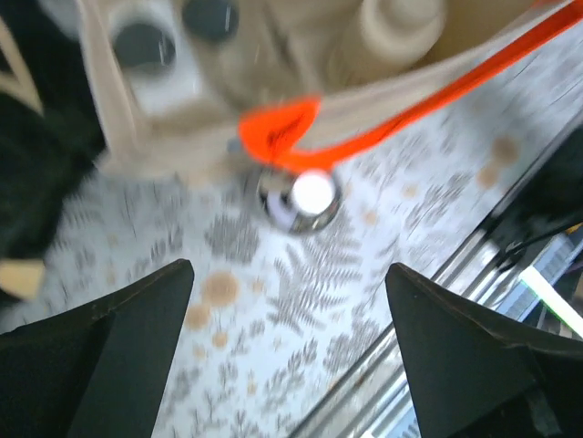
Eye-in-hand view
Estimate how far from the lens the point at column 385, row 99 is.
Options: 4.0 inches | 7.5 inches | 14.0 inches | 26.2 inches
7.5 inches
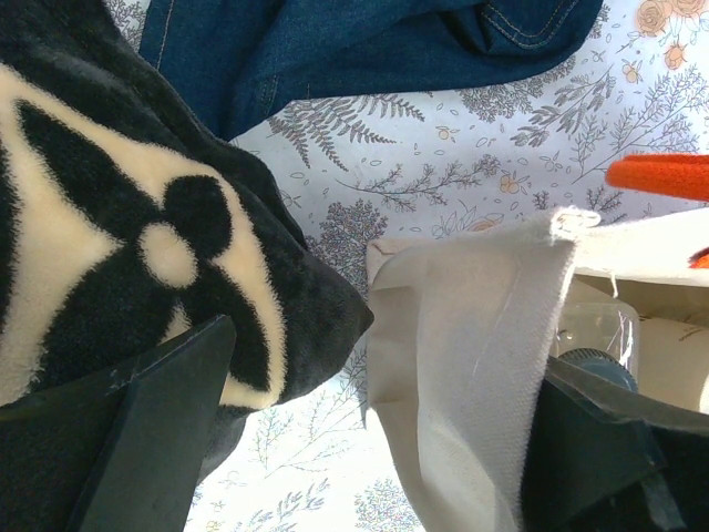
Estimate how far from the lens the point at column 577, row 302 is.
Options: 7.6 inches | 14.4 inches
7.6 inches
